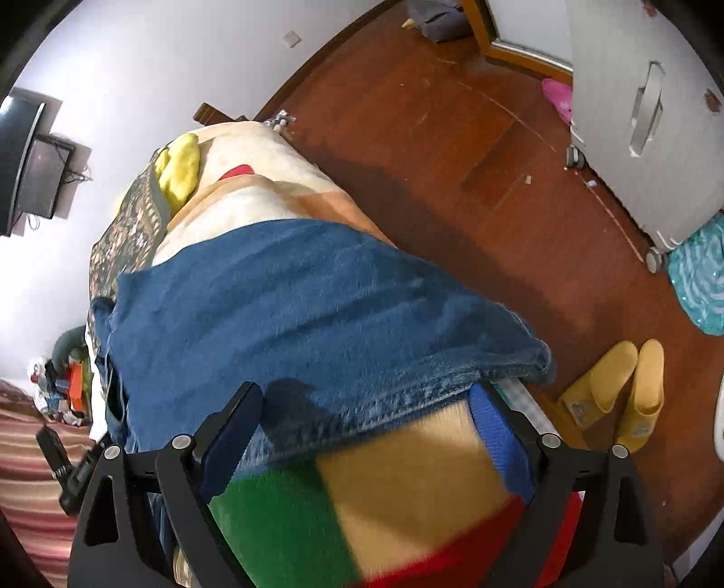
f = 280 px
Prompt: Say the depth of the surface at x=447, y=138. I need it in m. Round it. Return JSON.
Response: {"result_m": 0.72}

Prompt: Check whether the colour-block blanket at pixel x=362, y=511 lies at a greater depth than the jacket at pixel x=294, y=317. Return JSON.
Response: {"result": false}

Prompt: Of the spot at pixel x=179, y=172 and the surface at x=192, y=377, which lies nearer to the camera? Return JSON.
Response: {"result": "surface at x=192, y=377"}

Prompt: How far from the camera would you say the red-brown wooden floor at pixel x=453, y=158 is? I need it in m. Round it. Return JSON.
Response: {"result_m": 0.70}

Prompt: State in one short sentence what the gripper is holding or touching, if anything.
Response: The gripper's jaws are open at the edge of a blue denim garment, with nothing clearly held between them.

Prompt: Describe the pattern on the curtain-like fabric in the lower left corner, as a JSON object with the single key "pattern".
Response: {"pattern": "striped"}

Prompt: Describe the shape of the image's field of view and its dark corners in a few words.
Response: Wide-angle view with blackened corners

